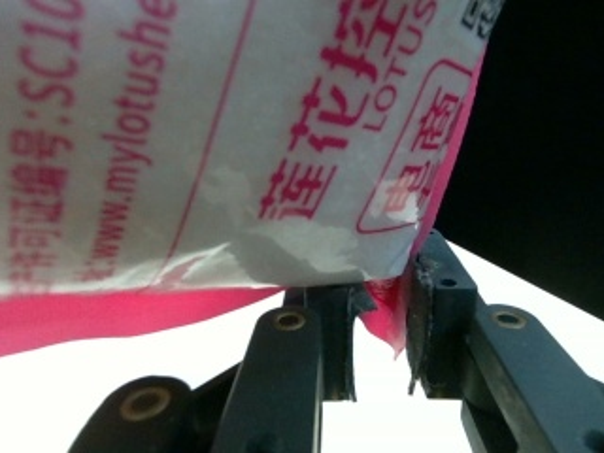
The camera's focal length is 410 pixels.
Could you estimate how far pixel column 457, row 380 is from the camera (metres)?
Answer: 0.078 metres.
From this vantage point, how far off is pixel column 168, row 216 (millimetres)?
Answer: 55 millimetres.
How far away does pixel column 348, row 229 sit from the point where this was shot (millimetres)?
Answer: 67 millimetres.
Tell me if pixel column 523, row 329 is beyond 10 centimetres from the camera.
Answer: No.
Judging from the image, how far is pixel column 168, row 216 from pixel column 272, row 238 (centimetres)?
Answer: 1.6 centimetres.
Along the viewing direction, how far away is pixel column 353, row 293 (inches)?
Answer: 3.2 inches.
